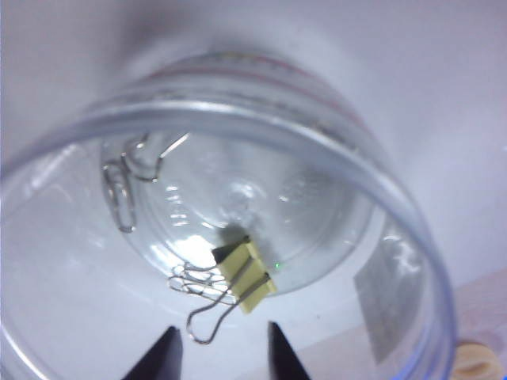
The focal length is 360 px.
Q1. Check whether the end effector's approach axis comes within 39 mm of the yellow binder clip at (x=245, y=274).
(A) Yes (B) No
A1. A

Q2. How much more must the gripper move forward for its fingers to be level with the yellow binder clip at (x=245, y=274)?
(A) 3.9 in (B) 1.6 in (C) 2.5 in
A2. B

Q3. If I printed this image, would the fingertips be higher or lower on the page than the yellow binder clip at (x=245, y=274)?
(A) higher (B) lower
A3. B

